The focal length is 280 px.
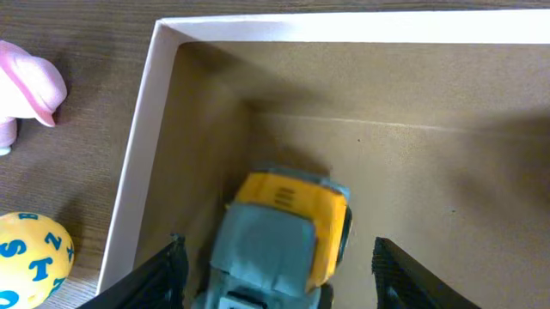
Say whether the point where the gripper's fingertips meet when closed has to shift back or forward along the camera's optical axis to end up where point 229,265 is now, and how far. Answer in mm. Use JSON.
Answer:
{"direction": "forward", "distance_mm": 19}

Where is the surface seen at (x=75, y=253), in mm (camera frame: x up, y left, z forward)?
(-78, 154, 215)

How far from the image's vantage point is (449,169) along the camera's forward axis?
15.8 cm

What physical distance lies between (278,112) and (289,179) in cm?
6.2

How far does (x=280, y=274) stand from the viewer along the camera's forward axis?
11.5 centimetres

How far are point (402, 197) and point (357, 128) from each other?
0.161ft

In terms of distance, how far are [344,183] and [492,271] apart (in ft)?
0.289

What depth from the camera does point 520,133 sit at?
0.489ft

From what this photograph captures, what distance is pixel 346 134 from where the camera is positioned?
176 millimetres

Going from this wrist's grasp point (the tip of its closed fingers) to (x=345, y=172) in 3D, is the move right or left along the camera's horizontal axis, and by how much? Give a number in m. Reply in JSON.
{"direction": "right", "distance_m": 0.045}

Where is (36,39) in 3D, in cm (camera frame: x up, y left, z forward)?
(11.1, 22.8, 26.7)

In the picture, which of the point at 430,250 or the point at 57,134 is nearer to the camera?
the point at 430,250

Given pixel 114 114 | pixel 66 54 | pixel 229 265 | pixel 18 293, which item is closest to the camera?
pixel 229 265

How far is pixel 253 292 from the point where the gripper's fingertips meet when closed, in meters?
0.031

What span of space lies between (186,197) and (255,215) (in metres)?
0.033

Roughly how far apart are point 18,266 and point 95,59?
0.554 feet

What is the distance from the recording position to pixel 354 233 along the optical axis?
0.165 meters

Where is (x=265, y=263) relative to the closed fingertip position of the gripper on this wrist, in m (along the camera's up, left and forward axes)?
(-0.011, 0.003, 0.021)

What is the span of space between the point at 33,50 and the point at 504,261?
1.319 feet

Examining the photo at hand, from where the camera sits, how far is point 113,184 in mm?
216

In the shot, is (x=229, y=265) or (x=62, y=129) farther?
(x=62, y=129)

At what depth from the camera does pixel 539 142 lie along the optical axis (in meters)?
0.149

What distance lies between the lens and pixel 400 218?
0.160m

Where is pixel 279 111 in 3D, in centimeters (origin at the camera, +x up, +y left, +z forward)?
(2.8, -0.5, 18.2)

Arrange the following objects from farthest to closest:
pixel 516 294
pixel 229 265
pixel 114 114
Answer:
pixel 114 114, pixel 516 294, pixel 229 265

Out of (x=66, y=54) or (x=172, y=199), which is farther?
(x=66, y=54)

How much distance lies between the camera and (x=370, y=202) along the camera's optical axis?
16.5cm
